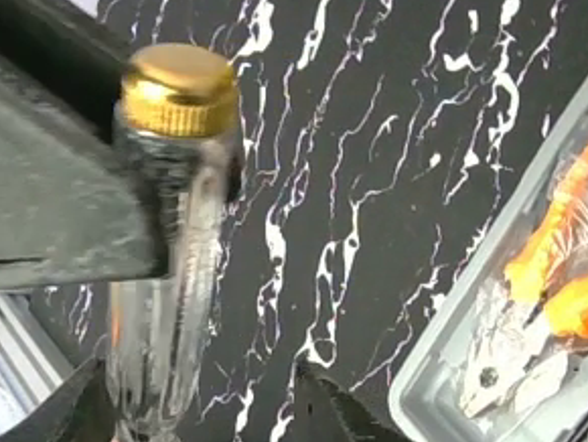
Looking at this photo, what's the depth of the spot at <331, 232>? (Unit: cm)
45.2 centimeters
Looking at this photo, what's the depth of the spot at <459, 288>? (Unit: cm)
35.6 centimeters
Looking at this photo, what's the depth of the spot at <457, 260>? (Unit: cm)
38.9 centimeters
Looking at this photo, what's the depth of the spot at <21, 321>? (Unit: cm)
74.8 centimeters
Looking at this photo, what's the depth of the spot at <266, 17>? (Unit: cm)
51.8 centimeters
